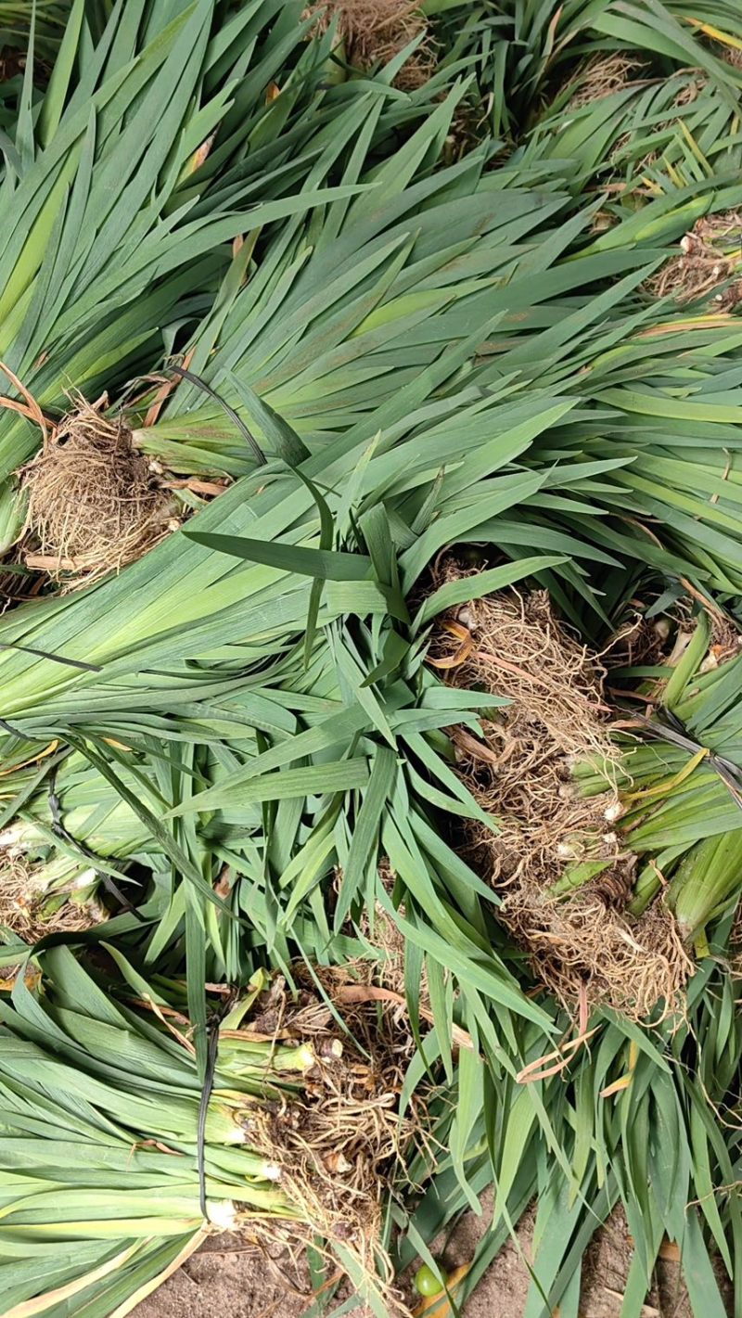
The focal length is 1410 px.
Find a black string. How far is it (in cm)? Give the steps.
Location: (204, 1107)
Endpoints: (202, 1215), (215, 1013)
Size in the image = √((215 − 202)² + (1215 − 1013)²) = 202 px
Real size ≈ 15.0 cm
Distance from the camera = focal length × real size / size in the image = 1410 × 15.0 / 202 = 104.7 cm
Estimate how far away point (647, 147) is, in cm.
116.7
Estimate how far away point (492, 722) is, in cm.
96.1
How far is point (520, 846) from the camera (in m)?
0.968
